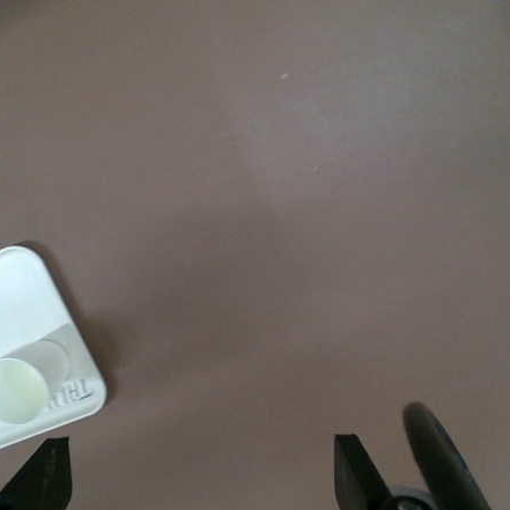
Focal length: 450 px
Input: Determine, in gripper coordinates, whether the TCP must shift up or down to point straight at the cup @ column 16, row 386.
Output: You'd move down.
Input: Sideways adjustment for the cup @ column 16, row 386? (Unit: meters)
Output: Maybe 0.213 meters left.
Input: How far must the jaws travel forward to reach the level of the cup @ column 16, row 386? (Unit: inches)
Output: 11.8 inches forward.
